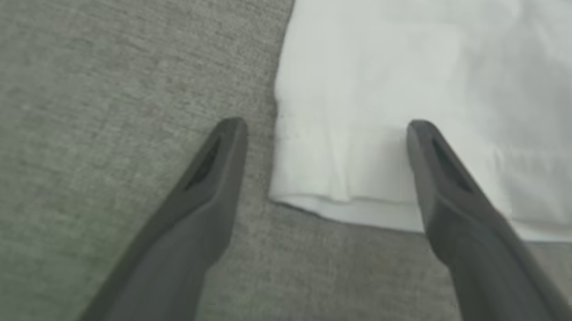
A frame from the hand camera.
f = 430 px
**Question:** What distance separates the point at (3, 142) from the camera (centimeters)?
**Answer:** 9.5 centimeters

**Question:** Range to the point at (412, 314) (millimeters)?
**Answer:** 99 millimeters

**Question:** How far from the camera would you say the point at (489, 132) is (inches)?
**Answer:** 4.2 inches

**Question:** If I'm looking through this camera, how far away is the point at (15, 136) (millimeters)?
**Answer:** 95 millimeters

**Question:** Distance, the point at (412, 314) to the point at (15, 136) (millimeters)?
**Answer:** 94 millimeters

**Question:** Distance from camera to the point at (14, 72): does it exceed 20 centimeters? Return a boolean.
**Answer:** false

